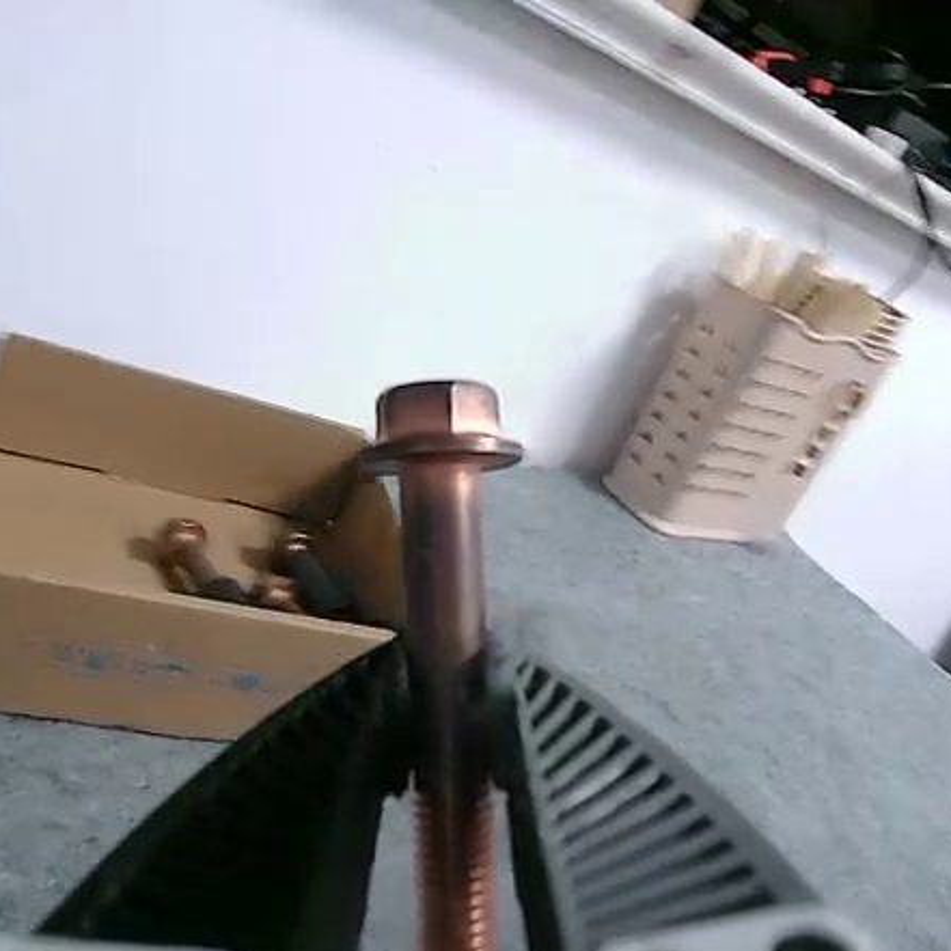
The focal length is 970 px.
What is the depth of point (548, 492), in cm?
62.0
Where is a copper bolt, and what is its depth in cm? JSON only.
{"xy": [447, 671], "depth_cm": 11.6}
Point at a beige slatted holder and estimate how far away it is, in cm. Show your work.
Position in the image: (749, 410)
Endpoints: (660, 531), (834, 277)
Apparent size = √((834 - 660)² + (531 - 277)²) = 308 px
Physical size ≈ 20.3 cm
Distance from the camera = focal length · physical size / apparent size = 970 · 20.3 / 308 = 63.9 cm
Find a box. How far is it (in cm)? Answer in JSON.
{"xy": [24, 624], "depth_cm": 26.8}
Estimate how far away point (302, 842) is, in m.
0.092
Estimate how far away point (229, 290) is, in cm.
47.5
